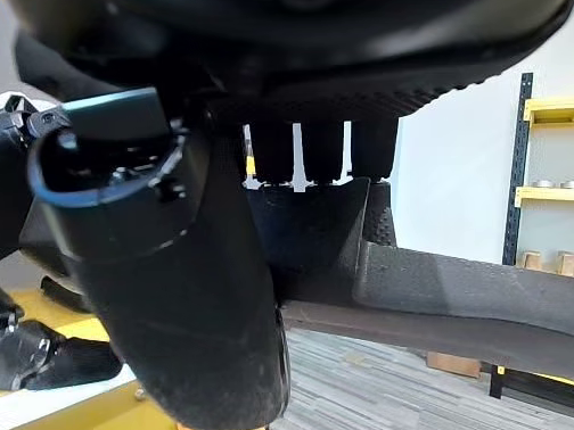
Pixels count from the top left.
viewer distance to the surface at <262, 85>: 2.3 inches
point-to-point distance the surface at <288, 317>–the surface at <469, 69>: 2.7 inches
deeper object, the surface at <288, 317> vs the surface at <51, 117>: the surface at <51, 117>
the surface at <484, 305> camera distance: 3.1 inches
